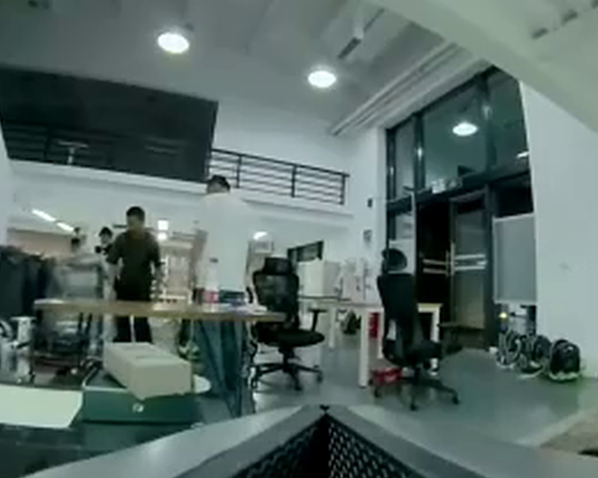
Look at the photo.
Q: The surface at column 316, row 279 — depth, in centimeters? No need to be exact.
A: About 718 cm from the camera.
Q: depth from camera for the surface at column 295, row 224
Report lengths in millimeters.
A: Approximately 7460 mm.
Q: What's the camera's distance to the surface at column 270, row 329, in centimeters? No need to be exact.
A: Somewhere near 309 cm.
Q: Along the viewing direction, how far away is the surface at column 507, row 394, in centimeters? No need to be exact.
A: Approximately 253 cm.
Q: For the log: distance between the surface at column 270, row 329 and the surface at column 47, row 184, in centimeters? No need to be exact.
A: roughly 507 cm
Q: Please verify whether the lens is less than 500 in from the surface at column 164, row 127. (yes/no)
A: yes
